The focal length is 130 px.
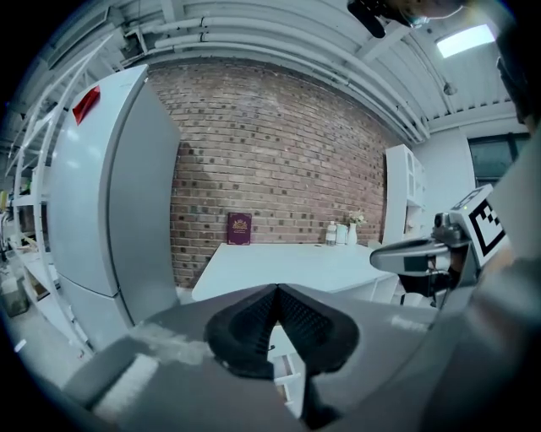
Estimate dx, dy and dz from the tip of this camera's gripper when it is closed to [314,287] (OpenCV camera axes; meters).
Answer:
(0.139, 0.189, 0.303)

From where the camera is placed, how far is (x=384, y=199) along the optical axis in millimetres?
1283

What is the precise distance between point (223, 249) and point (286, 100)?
1290 mm

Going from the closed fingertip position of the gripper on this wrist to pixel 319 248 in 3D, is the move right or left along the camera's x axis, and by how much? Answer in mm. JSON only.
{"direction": "right", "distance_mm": 335}

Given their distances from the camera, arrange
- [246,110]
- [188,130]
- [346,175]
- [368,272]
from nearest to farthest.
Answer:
[368,272] < [188,130] < [246,110] < [346,175]

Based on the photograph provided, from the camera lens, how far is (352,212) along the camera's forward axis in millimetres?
1001

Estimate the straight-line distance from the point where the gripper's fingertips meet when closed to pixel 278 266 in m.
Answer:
0.491

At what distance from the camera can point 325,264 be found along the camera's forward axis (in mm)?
616

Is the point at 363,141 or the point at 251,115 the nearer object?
the point at 251,115

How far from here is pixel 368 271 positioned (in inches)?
21.14

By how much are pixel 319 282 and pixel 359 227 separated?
1.055 metres

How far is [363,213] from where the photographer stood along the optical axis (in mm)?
1188

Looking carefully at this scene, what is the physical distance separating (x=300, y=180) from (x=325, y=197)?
0.275 meters

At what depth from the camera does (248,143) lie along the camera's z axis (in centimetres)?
84.2

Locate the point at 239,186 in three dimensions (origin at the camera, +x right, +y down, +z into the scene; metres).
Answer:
(-0.236, -0.228, 0.859)

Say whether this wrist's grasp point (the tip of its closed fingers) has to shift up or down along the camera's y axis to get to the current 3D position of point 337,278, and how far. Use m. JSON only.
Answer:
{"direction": "down", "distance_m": 0.195}

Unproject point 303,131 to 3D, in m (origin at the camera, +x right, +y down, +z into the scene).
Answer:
(0.256, -0.749, 0.938)

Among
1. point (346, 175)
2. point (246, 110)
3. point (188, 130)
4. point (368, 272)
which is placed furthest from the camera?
point (346, 175)

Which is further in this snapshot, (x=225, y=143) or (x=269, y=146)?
(x=269, y=146)

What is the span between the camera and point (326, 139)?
1000 mm

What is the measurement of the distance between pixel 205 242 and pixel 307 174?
0.930 meters

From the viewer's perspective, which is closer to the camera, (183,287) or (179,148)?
(179,148)

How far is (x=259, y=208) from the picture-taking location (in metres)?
0.909

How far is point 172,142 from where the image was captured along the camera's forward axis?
577mm

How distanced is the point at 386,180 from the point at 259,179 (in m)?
1.608

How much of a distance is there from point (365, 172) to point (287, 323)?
156.7cm

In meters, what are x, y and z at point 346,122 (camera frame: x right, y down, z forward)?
(0.763, -1.021, 1.045)
